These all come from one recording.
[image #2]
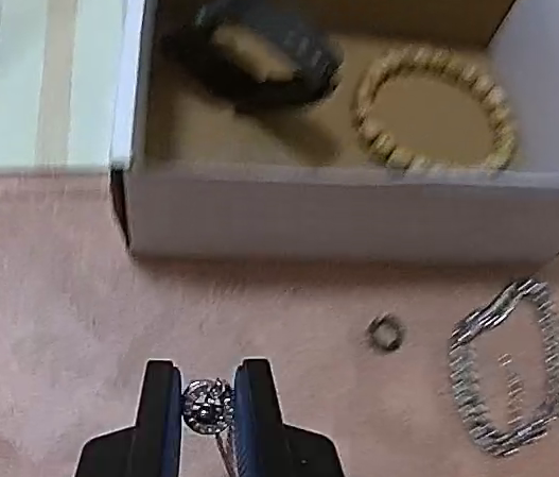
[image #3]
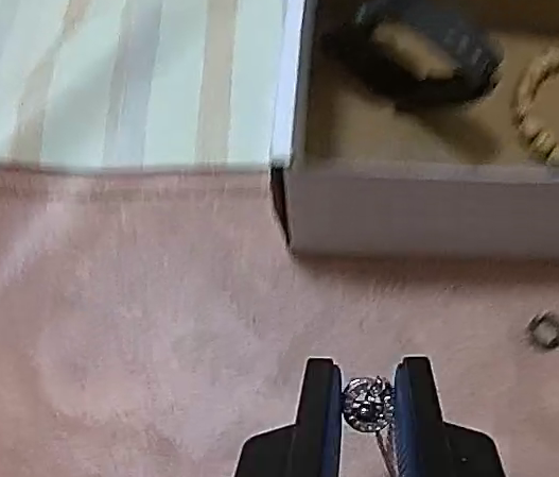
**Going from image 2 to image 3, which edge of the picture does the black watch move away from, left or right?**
left

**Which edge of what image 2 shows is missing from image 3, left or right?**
right

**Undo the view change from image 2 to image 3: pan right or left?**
right

